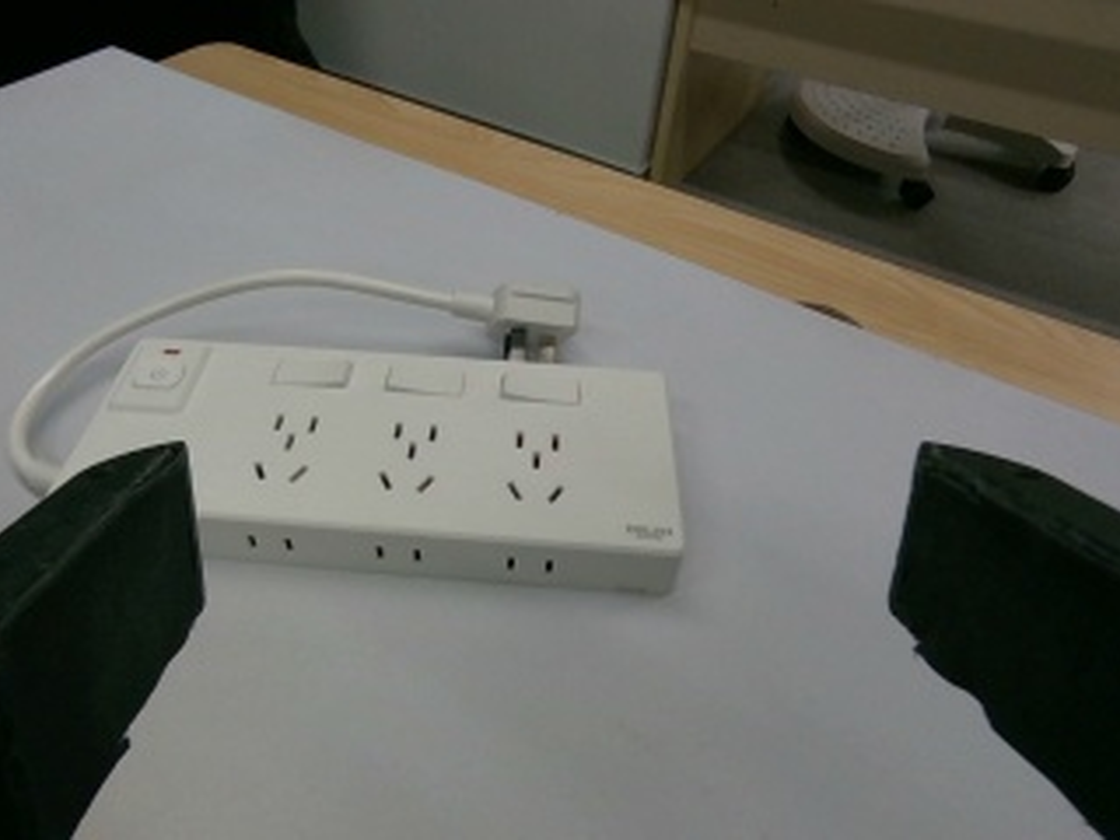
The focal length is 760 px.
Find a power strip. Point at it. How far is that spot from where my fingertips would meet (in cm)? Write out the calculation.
Where the fingertips would meet: pixel (534, 477), depth ≈ 11.2 cm
Power strip: pixel (411, 463), depth ≈ 26.5 cm
Ahead = object depth − fingertip depth = 26.5 − 11.2 = 15.3 cm
Right of the fingertips ≈ -3.0 cm
Down from the fingertips ≈ 0.6 cm
Total distance = √(ahead² + right² + down²) = √(15.3² + (-3.0)² + 0.6²) = 15.6 cm
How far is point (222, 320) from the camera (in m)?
0.357
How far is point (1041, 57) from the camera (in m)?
1.103
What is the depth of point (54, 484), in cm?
25.8
